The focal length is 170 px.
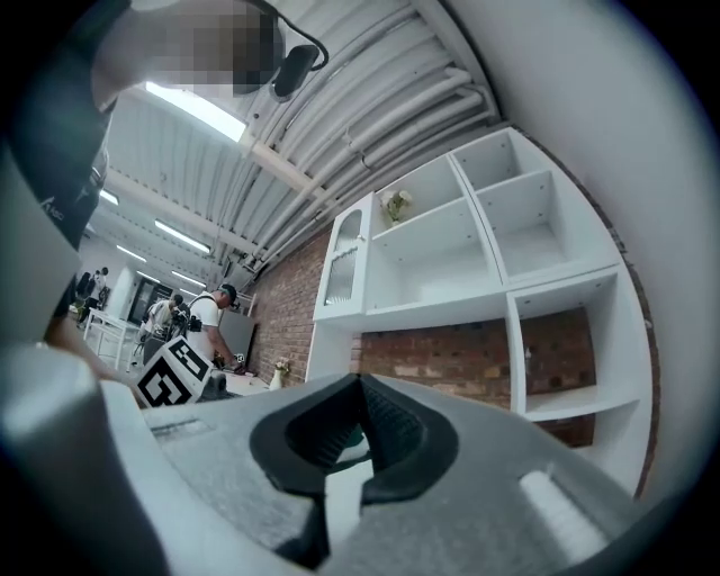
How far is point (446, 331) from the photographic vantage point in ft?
2.12

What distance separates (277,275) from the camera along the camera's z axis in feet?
8.78

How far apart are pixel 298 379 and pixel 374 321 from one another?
1.01 meters

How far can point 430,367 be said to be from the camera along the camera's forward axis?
24.93 inches

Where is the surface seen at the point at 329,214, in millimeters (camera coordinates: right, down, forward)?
(-360, -852, 1860)

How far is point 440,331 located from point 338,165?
1.49m

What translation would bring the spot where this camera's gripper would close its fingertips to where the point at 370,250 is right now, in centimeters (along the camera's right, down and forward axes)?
(5.0, -20.5, 57.2)

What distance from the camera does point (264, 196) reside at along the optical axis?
2.12 m

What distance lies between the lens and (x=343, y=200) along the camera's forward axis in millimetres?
1683

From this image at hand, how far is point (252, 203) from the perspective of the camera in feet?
7.33

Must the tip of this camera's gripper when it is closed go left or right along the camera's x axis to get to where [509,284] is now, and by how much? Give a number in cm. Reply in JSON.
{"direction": "right", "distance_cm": 33.5}

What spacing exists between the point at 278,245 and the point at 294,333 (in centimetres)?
158.8

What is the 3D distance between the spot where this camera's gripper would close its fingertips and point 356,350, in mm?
879

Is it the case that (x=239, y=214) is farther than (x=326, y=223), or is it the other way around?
(x=239, y=214)

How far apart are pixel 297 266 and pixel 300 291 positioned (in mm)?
553

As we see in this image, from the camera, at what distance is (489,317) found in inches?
18.81

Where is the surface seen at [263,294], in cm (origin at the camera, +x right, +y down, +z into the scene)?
(-177.0, 12.1, 287.6)

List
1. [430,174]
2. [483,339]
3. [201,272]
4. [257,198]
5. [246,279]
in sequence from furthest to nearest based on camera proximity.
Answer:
1. [201,272]
2. [246,279]
3. [257,198]
4. [430,174]
5. [483,339]

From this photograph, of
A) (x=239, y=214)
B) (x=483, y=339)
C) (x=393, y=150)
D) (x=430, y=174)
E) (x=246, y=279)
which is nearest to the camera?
(x=483, y=339)

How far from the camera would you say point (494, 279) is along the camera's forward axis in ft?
1.10

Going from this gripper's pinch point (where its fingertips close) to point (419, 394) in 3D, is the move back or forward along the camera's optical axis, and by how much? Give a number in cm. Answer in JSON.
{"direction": "back", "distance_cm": 2.7}

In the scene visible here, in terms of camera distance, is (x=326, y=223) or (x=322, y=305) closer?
(x=322, y=305)

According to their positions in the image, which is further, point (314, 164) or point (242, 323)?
point (242, 323)

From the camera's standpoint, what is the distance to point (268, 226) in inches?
107.56

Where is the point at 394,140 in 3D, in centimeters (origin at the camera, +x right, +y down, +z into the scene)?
(25.8, -111.2, 102.7)

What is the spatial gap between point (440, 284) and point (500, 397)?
48.7 cm

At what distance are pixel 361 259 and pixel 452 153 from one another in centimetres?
60.4
